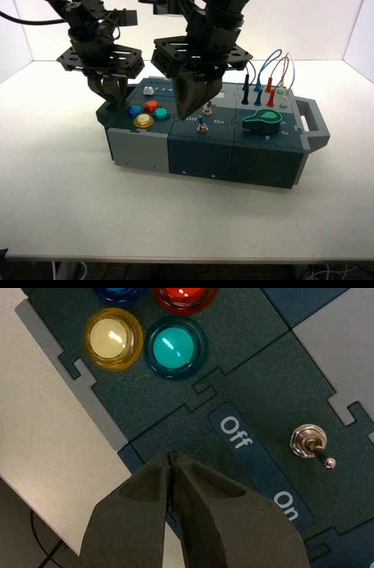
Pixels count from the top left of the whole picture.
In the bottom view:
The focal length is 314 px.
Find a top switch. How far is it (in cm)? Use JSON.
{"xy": [309, 446], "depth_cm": 14.9}
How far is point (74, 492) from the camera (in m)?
0.28
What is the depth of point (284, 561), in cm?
7.0
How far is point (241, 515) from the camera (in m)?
0.08
